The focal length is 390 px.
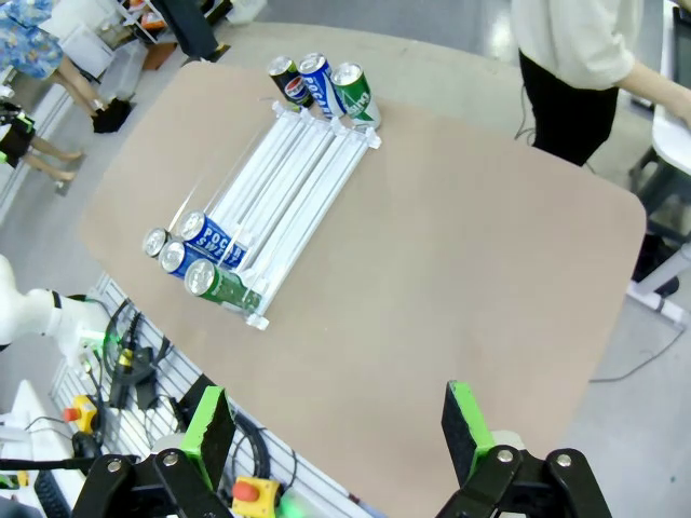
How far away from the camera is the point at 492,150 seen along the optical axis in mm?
589

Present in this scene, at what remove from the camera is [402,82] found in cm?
181.8

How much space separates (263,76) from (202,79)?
8.51 inches

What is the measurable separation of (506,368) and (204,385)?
604 mm

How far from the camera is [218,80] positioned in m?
0.881

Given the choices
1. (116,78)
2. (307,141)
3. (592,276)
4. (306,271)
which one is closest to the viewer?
(592,276)

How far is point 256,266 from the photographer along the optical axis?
652mm

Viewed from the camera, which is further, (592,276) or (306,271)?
(306,271)

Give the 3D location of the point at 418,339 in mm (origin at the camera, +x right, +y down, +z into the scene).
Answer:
(100, 99, 539)

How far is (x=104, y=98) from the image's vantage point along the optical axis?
2576mm

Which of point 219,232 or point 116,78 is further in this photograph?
point 116,78

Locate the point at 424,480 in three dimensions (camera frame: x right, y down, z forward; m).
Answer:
(0.106, 0.288, 0.474)

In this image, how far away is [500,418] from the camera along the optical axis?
471 mm

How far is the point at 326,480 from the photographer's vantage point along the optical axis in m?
0.650

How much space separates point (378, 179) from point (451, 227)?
0.150m

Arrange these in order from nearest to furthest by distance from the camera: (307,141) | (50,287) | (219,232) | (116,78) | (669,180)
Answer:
1. (219,232)
2. (307,141)
3. (669,180)
4. (50,287)
5. (116,78)

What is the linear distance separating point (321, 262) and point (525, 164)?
0.363 metres

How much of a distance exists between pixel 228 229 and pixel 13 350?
3.022 meters

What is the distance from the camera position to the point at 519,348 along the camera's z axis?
0.491 meters

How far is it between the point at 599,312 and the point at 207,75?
3.352 feet

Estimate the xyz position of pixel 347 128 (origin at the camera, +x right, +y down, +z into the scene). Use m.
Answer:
(0.000, -0.251, 0.675)

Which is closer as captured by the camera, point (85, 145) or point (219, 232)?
point (219, 232)

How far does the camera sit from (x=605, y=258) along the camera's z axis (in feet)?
1.590
